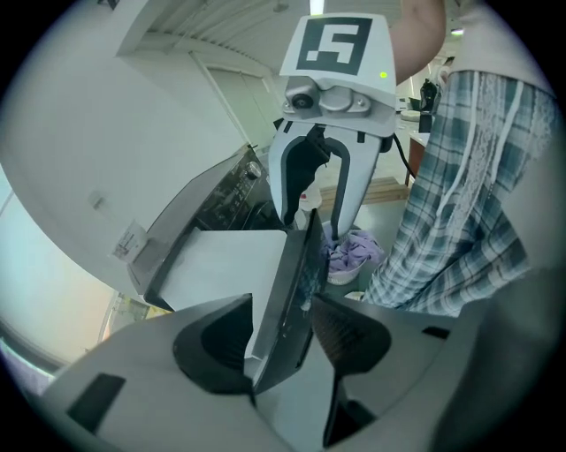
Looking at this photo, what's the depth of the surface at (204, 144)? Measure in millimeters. Approximately 1227 mm
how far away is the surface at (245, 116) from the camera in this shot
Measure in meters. Approximately 2.197 m
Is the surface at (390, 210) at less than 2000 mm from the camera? Yes
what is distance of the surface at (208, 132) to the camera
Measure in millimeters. Approximately 1265 mm
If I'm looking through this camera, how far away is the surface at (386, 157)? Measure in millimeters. Approximately 1736 mm
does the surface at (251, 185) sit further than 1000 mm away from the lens No
